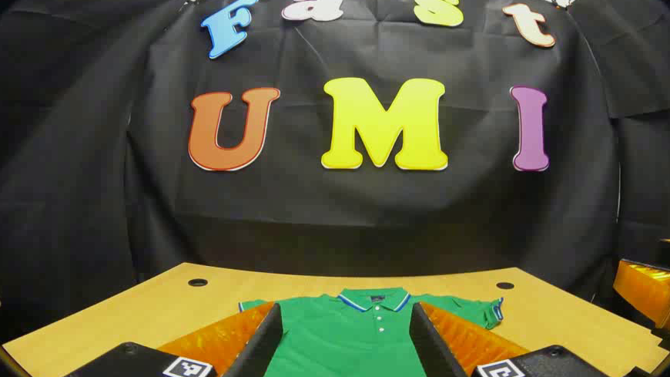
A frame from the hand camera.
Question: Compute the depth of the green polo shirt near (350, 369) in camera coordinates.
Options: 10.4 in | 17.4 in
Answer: 10.4 in

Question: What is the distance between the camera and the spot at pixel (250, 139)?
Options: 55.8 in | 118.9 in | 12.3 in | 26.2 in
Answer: 26.2 in

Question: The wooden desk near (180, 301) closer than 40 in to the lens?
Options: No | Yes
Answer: Yes

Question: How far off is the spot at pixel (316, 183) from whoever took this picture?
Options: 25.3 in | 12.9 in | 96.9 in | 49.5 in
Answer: 25.3 in

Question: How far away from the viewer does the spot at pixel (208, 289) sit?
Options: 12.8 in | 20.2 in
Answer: 20.2 in

